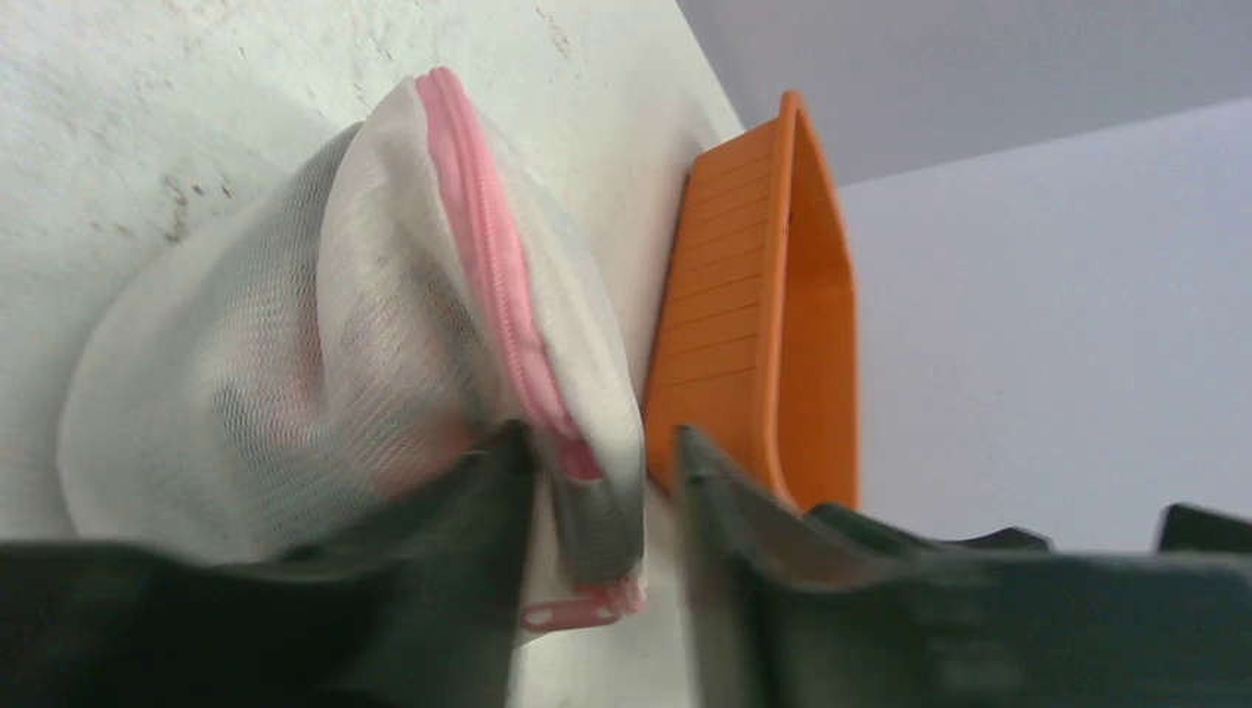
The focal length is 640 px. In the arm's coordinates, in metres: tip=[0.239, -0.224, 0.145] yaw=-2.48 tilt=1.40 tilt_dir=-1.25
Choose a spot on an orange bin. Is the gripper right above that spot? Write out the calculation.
Orange bin: pixel (753, 357)
Where the gripper would land: (246, 465)
Error right in the picture ≈ 0.249 m
Error up in the picture ≈ 0.095 m
Picture right, in the arm's axes = (cos(yaw), sin(yaw)) = (cos(-2.48), sin(-2.48)) = (-0.789, -0.614)
Picture up, in the arm's axes = (-sin(yaw), cos(yaw)) = (0.614, -0.789)
Move = error right × picture right + error up × picture up = 0.249 × (-0.789, -0.614) + 0.095 × (0.614, -0.789) = (-0.138, -0.228) m
New position = tip + move = (0.239, -0.224) + (-0.138, -0.228) = (0.101, -0.452) m
Length of the move = √((-0.138)² + (-0.228)²) = 0.267 m
Lined up (within 0.02 m)? 0.267 ≥ 0.02, so no
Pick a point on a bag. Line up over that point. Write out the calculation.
Bag: pixel (375, 317)
Where the gripper would land: (246, 465)
Error right in the picture ≈ -0.050 m (measured in the arm's xy plane; from this camera angle, the point appears right of the landing spot)
Error up in the picture ≈ 0.015 m
Picture right, in the arm's axes = (cos(yaw), sin(yaw)) = (cos(-2.48), sin(-2.48)) = (-0.789, -0.614)
Picture up, in the arm's axes = (-sin(yaw), cos(yaw)) = (0.614, -0.789)
Move = error right × picture right + error up × picture up = -0.050 × (-0.789, -0.614) + 0.015 × (0.614, -0.789) = (0.049, 0.019) m
New position = tip + move = (0.239, -0.224) + (0.049, 0.019) = (0.288, -0.205) m
Length of the move = √(0.049² + 0.019²) = 0.053 m
Lined up to begin with (within 0.02 m)? 0.053 ≥ 0.02, so no
